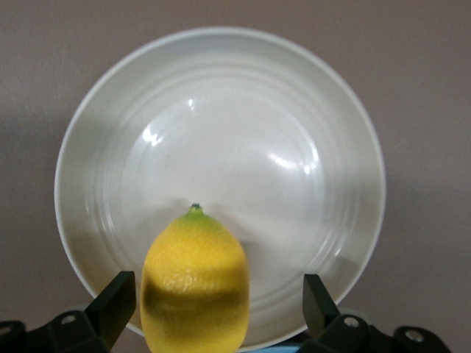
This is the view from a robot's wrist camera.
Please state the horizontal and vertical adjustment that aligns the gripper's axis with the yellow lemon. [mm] 10 millimetres to the left, 14 millimetres up.
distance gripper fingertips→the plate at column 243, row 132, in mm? Approximately 98 millimetres.
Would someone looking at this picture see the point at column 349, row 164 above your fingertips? Yes.
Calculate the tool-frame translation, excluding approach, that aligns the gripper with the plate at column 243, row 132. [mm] 14 millimetres to the right, 91 millimetres up.
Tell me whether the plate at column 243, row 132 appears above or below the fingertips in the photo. Above.
